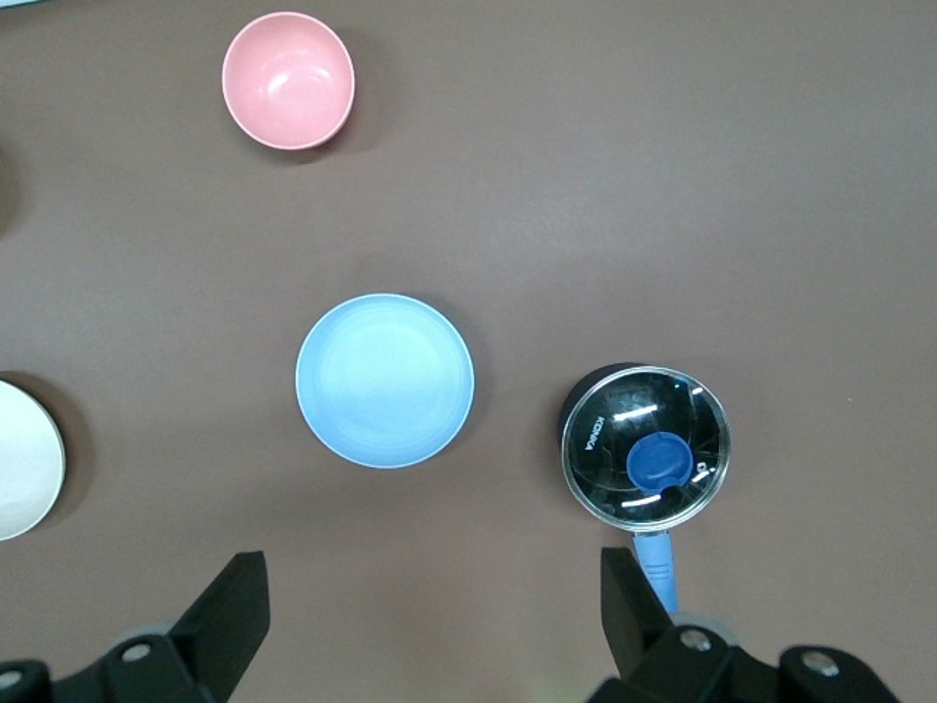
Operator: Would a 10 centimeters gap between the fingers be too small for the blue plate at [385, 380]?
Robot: Yes.
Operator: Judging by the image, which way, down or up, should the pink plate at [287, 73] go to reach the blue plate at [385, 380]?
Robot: Down.
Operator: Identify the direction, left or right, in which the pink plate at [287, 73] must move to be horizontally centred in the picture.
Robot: Right.
